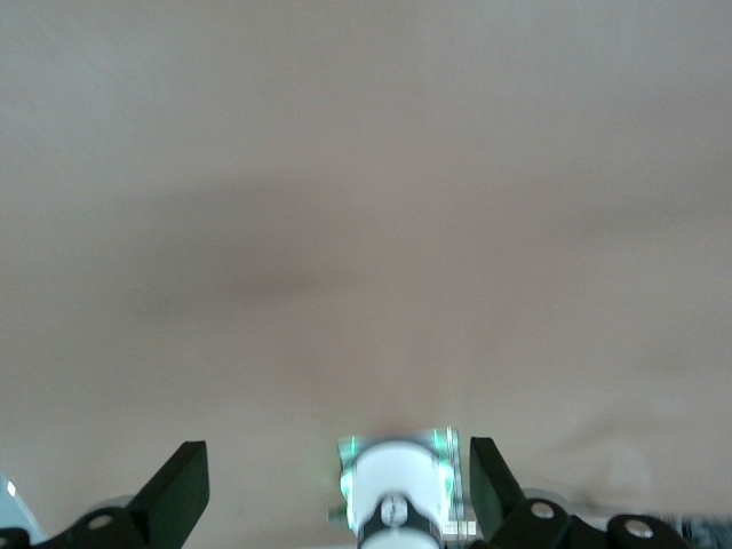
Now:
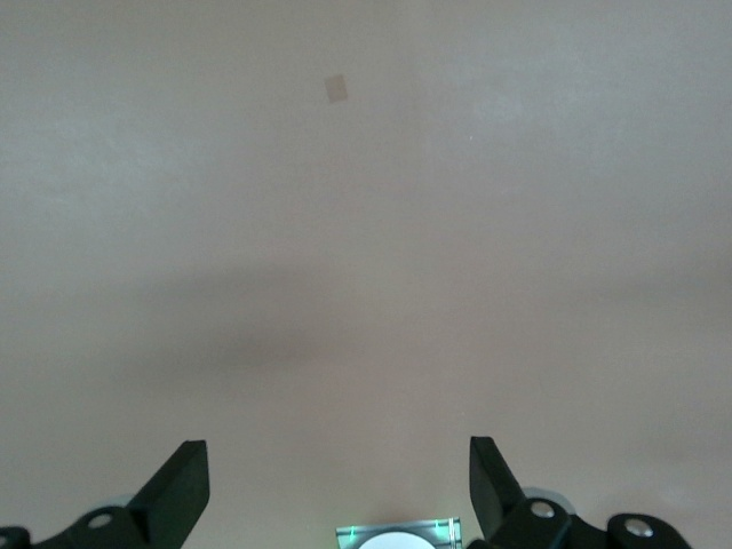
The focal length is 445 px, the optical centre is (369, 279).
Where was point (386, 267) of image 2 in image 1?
[383, 175]
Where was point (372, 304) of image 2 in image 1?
[369, 217]
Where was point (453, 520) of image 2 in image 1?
[451, 428]
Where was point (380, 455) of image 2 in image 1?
[379, 371]
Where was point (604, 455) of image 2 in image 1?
[607, 369]
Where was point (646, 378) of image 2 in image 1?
[659, 292]
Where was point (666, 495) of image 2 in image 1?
[664, 406]
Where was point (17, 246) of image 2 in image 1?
out of view
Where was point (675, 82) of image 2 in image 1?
out of view
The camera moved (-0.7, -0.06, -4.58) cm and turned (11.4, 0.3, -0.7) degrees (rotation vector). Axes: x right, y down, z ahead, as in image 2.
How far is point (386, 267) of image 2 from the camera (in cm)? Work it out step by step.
In image 1: (383, 175)
Lens distortion: small
With the camera's turn undone = (383, 175) rotated by (-11.4, -0.3, 0.7) degrees = (381, 266)
Disparity in x = 381 - 386 = -5 px, too small to triangulate
Depth by eye ≈ 58.8 cm
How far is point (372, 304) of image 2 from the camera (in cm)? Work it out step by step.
In image 1: (369, 217)
Lens distortion: small
With the camera's turn undone = (369, 217) rotated by (-11.4, -0.3, 0.7) degrees = (367, 306)
Disparity in x = 367 - 372 = -5 px, too small to triangulate
Depth by eye ≈ 60.1 cm
